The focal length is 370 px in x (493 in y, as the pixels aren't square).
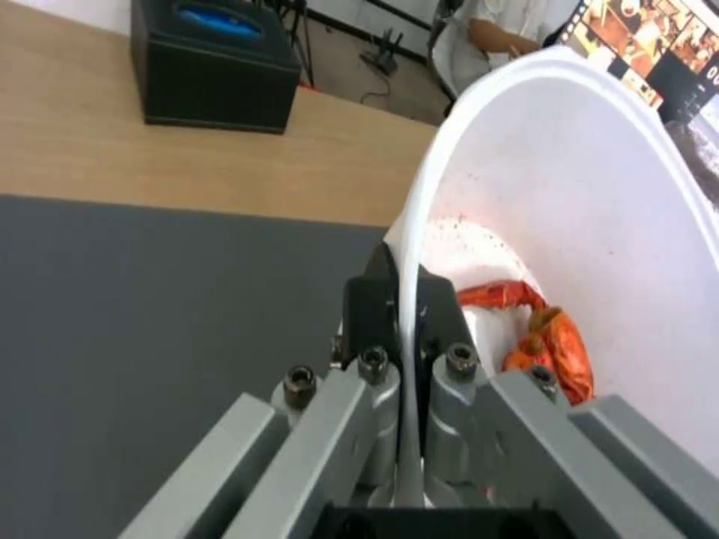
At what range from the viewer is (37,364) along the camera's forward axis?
287mm

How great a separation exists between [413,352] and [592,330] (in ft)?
0.583

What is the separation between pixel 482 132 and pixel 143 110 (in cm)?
45.5

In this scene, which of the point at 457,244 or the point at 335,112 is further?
the point at 335,112

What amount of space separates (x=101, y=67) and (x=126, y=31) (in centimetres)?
8.1

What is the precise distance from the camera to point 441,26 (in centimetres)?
214.7

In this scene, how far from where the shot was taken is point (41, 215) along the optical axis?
347mm

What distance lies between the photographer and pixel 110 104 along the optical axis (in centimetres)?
45.9

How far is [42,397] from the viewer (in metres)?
0.278

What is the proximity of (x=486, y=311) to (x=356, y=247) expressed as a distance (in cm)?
32.8

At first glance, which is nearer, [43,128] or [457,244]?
[457,244]

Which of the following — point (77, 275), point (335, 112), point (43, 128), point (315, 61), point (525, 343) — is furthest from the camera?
point (315, 61)

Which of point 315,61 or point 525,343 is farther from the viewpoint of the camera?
point 315,61

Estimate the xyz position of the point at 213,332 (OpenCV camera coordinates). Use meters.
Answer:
(-0.151, 0.048, 0.368)

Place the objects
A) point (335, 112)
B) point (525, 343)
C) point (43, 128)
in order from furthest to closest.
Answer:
point (335, 112)
point (43, 128)
point (525, 343)

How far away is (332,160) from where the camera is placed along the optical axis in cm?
61.3

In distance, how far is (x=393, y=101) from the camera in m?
2.837

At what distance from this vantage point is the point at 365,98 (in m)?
2.651

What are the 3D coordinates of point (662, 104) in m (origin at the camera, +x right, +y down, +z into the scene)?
(1.139, -0.469, 1.354)

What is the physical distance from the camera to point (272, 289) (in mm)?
426

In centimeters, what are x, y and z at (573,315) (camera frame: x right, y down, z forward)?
(14.0, 2.3, 23.7)

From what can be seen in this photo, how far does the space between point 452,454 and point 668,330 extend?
18.5 centimetres
